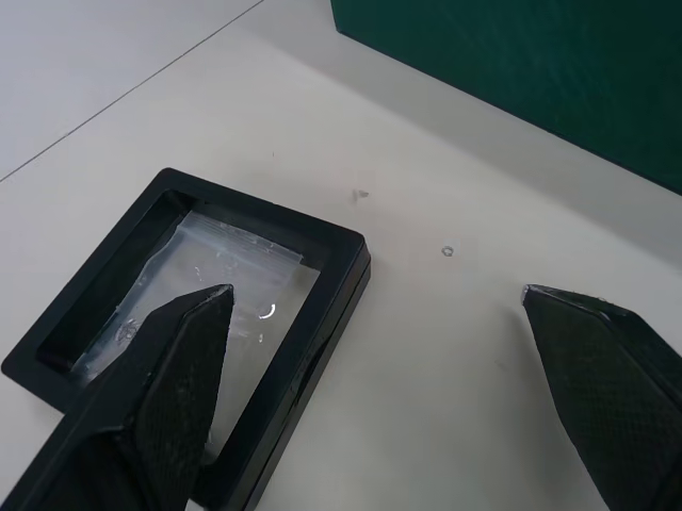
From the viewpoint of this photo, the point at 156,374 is 62 mm away.
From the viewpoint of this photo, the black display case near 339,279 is 101 mm away.
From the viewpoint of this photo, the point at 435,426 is 100 mm away.
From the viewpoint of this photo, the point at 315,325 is 96 mm away.
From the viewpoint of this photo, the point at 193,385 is 76 mm away.
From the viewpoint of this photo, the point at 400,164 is 143 mm away.
